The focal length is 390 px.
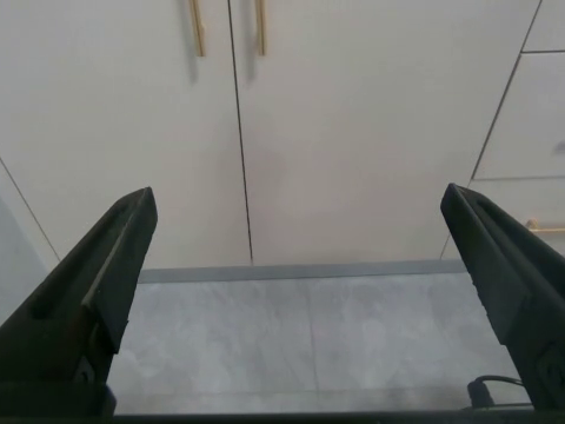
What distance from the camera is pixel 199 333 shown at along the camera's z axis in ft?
2.75

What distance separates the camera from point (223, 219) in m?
0.75

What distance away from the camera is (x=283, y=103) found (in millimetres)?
601

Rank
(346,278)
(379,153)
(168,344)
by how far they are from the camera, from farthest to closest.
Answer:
(346,278) → (168,344) → (379,153)

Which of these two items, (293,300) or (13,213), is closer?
(13,213)

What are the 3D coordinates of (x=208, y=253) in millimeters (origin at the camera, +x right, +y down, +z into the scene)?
(-160, 89, 812)

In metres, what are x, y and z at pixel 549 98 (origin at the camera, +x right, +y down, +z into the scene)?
(0.427, -0.183, 0.624)

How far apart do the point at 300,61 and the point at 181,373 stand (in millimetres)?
632

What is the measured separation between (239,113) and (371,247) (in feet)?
1.36

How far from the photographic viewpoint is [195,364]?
78.4 centimetres

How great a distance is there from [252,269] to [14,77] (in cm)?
60.1

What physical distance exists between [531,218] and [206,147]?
671 millimetres

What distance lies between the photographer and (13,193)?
67.4cm

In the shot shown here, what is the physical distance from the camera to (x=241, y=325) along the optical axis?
856 millimetres

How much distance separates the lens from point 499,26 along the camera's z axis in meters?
0.55

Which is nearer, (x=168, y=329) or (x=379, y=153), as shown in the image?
(x=379, y=153)

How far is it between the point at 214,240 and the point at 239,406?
1.073ft

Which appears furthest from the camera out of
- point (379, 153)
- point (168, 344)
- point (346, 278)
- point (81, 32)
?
point (346, 278)

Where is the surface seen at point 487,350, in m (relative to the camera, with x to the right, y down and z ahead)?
(0.438, 0.297, 0.825)

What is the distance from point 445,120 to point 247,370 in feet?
1.97

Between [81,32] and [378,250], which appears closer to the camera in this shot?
[81,32]

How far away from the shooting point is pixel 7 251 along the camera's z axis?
27.54 inches

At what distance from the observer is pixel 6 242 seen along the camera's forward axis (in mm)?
697
